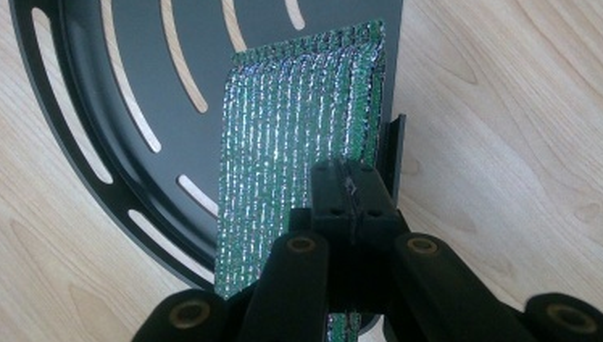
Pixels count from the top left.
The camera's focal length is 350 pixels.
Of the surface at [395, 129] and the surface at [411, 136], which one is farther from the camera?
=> The surface at [411, 136], by depth.
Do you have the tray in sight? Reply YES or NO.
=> YES
